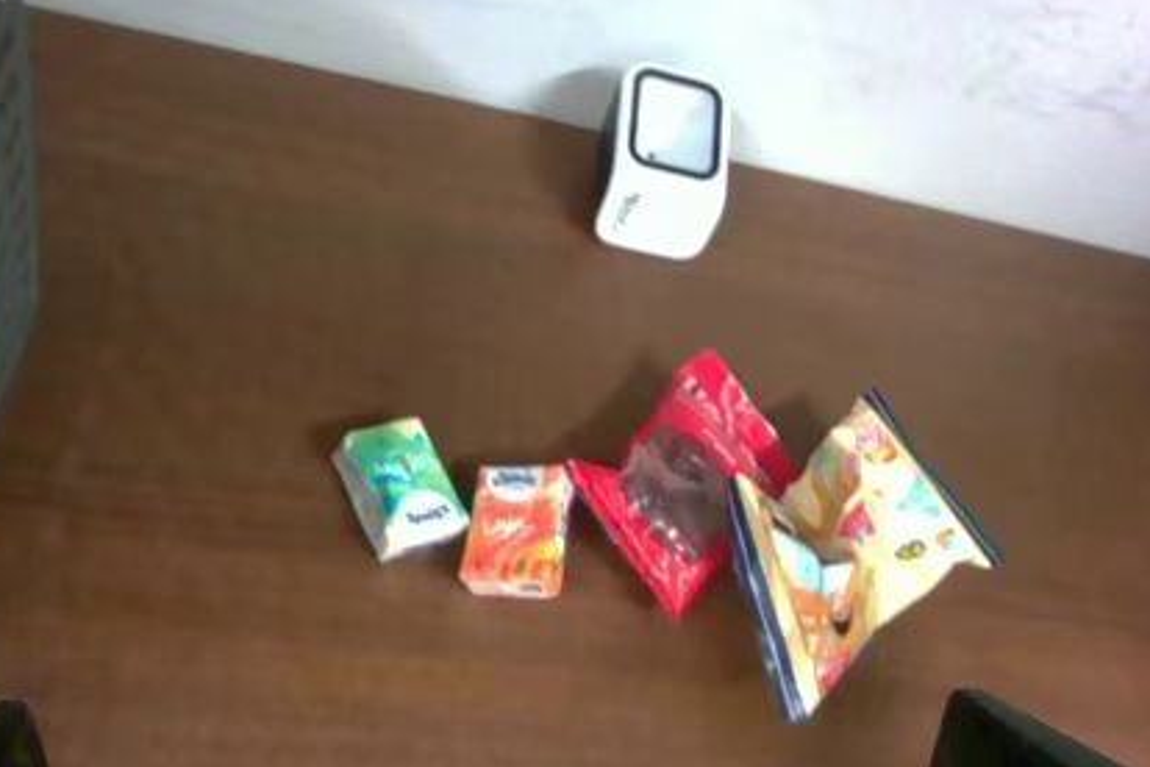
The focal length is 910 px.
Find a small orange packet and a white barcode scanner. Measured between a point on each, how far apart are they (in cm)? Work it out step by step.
Small orange packet: pixel (515, 548), depth: about 50.2 cm
White barcode scanner: pixel (665, 137), depth: about 67.0 cm
Difference in the image plane: about 30.5 cm
Depth difference = 67.0 - 50.2 = 16.8 cm
Total distance = sqrt(difference in the image plane^2 + depth difference^2) = sqrt(30.5^2 + 16.8^2) = 34.8 cm
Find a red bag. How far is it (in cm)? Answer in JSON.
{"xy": [706, 440], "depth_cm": 57.1}
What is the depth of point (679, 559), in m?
0.52
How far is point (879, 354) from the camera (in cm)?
71.3
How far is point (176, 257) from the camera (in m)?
0.58
